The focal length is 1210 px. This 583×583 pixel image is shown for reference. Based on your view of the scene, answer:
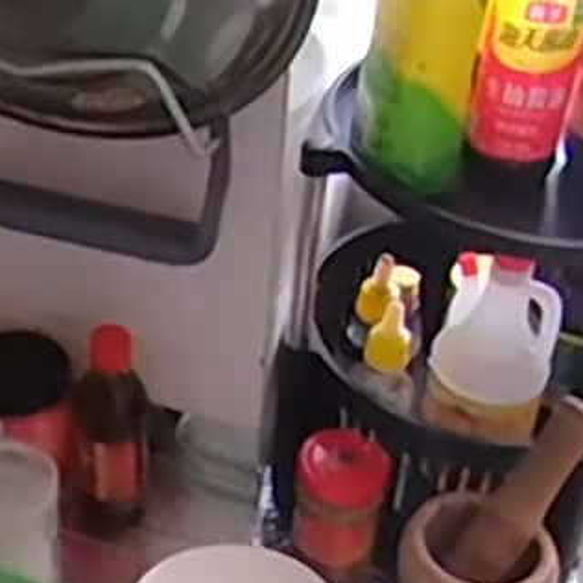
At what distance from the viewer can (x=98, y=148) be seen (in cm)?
78.7

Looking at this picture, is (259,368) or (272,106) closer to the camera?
(272,106)

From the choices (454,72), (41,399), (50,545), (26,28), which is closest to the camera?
(26,28)

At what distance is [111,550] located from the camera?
0.939 metres

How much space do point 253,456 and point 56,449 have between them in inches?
6.39

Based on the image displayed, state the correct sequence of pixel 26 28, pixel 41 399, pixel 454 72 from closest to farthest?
pixel 26 28
pixel 454 72
pixel 41 399

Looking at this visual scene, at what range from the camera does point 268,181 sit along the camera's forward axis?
2.641ft

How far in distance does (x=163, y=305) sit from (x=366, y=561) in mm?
249

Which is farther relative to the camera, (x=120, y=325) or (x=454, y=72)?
(x=120, y=325)

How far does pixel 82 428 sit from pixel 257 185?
0.240 m

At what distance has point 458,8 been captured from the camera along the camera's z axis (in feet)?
2.350

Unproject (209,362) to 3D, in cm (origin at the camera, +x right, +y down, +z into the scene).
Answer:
(-6.3, 5.4, 91.8)

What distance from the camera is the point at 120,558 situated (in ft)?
3.071

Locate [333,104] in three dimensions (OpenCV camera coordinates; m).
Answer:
(0.028, -0.127, 0.828)

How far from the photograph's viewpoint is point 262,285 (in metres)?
0.864

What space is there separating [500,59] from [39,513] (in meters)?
0.454

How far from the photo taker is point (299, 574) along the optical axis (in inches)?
33.25

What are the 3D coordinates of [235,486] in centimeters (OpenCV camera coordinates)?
(-4.6, 16.0, 98.9)

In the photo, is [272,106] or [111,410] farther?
[111,410]

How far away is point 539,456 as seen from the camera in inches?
32.17

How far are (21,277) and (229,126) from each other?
25.0 centimetres

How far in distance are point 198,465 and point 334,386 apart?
16.8cm

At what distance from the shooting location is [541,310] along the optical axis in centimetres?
87.9
